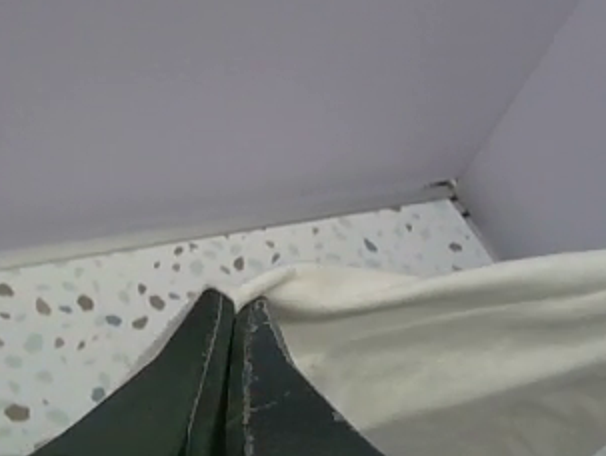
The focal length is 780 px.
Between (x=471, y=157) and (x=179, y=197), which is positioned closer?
(x=179, y=197)

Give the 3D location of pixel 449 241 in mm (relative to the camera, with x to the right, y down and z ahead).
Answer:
(186, 15, 1009)

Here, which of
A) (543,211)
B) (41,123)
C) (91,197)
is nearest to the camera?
(41,123)

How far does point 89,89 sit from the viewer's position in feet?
2.181

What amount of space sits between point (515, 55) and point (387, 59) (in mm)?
203

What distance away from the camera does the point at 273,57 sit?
0.742m

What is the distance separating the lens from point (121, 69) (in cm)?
66.3

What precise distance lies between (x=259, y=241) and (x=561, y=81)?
1.382 feet

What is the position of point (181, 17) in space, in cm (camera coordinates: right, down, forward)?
(-10.4, -18.0, 65.0)

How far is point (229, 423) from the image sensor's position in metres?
0.088

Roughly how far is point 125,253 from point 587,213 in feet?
1.799

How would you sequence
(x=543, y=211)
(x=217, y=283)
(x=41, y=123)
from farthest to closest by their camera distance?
(x=543, y=211), (x=217, y=283), (x=41, y=123)

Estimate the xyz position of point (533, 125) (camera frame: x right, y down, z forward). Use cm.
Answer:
(29.4, -13.3, 100.1)

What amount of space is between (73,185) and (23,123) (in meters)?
0.102

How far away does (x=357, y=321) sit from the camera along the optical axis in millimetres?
165

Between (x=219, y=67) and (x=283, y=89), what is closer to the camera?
(x=219, y=67)

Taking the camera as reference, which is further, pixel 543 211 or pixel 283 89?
pixel 543 211

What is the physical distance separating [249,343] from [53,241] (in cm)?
72.1

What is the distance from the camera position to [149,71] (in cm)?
68.0

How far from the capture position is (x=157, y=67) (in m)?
0.681

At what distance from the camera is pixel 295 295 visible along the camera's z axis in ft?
0.504

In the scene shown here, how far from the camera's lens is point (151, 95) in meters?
0.704

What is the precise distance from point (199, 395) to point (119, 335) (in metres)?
0.680
